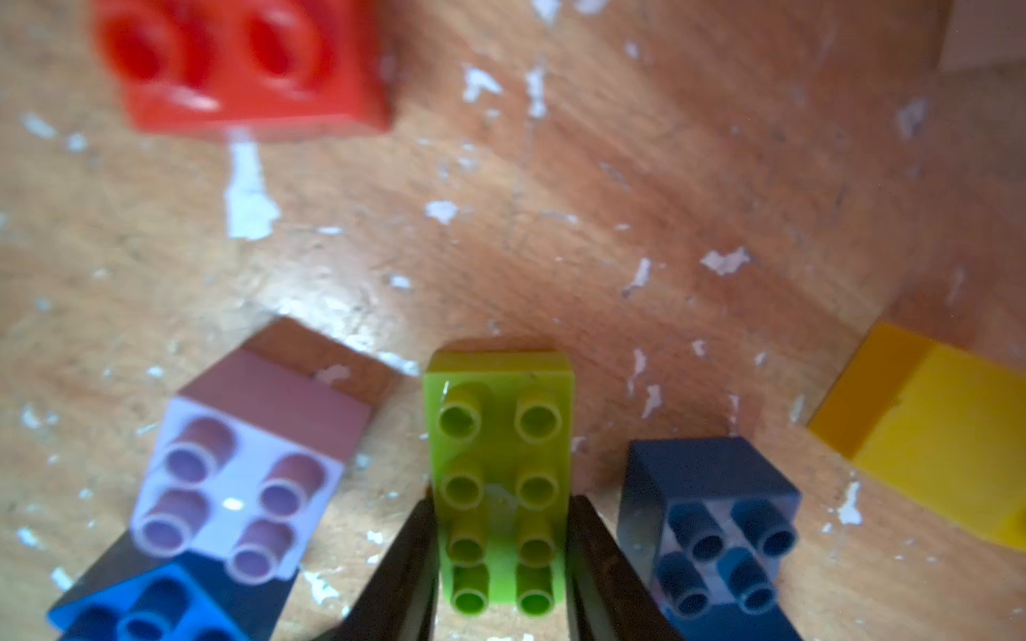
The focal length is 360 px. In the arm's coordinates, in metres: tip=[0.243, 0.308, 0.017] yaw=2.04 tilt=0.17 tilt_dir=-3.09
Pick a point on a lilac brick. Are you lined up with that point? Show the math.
Lilac brick: pixel (261, 432)
Spot straight below the gripper: (504, 517)
Gap right in the image ≈ -0.046 m
Gap up in the image ≈ 0.037 m
Image right, in the arm's axes = (cos(yaw), sin(yaw)) = (cos(2.04), sin(2.04)) = (-0.452, 0.892)
Image up, in the arm's axes = (-sin(yaw), cos(yaw)) = (-0.892, -0.452)
Move = gap right * image right + gap up * image up = -0.046 * (-0.452, 0.892) + 0.037 * (-0.892, -0.452) = (-0.012, -0.058) m
New position = tip + move = (0.243, 0.308) + (-0.012, -0.058) = (0.231, 0.250) m
Length of the move = sqrt((-0.012)^2 + (-0.058)^2) = 0.059 m
Lined up (within 0.02 m)? 0.059 >= 0.02, so no
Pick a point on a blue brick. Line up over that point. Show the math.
Blue brick: pixel (137, 597)
Spot straight below the gripper: (504, 517)
Gap right in the image ≈ -0.076 m
Gap up in the image ≈ 0.002 m
Image right, in the arm's axes = (cos(yaw), sin(yaw)) = (cos(2.04), sin(2.04)) = (-0.452, 0.892)
Image up, in the arm's axes = (-sin(yaw), cos(yaw)) = (-0.892, -0.452)
Move = gap right * image right + gap up * image up = -0.076 * (-0.452, 0.892) + 0.002 * (-0.892, -0.452) = (0.033, -0.069) m
New position = tip + move = (0.243, 0.308) + (0.033, -0.069) = (0.276, 0.239) m
Length of the move = sqrt(0.033^2 + (-0.069)^2) = 0.076 m
Lined up to begin with (within 0.02 m)? 0.076 >= 0.02, so no
